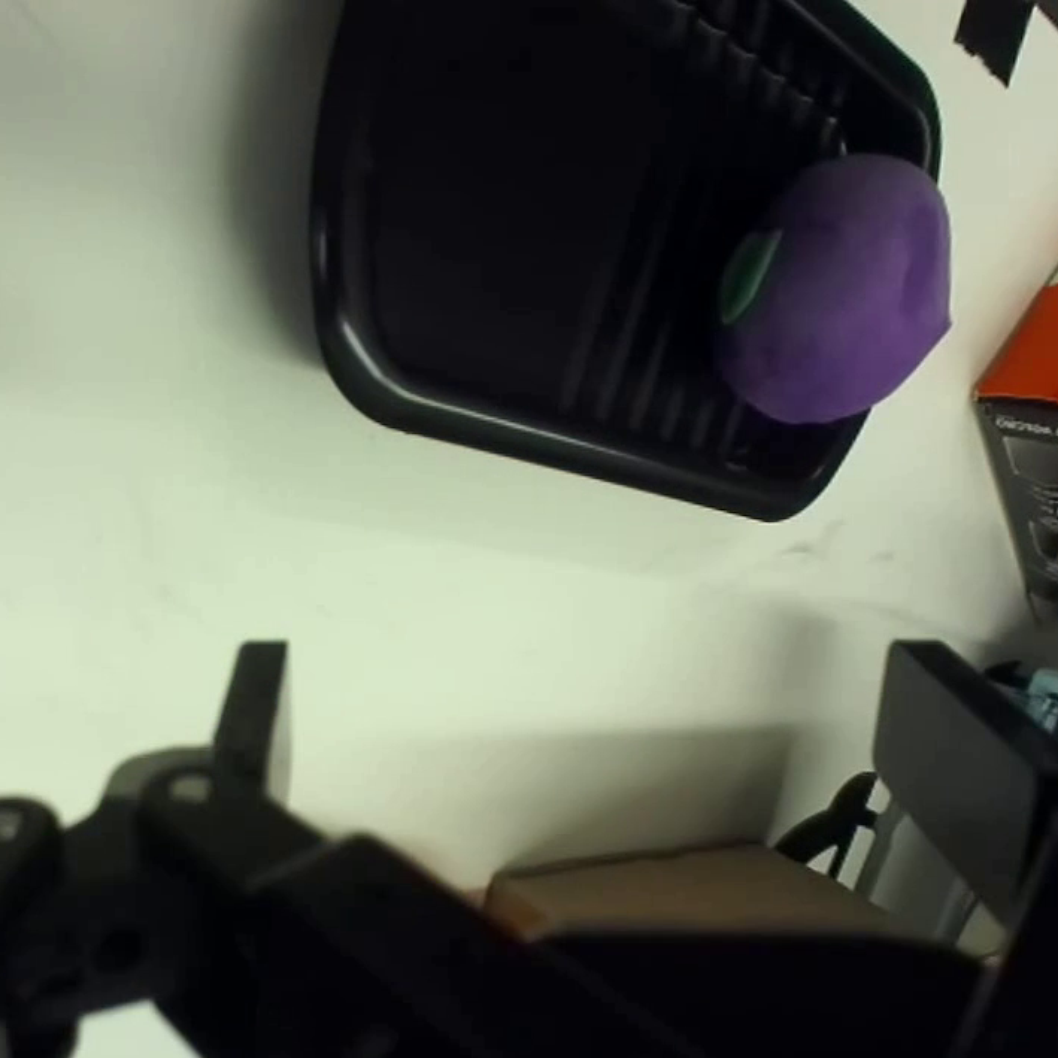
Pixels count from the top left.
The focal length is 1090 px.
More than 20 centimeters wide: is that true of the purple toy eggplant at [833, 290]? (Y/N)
N
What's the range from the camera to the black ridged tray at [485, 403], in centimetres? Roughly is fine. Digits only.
28
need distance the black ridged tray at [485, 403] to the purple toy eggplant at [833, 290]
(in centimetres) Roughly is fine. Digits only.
12
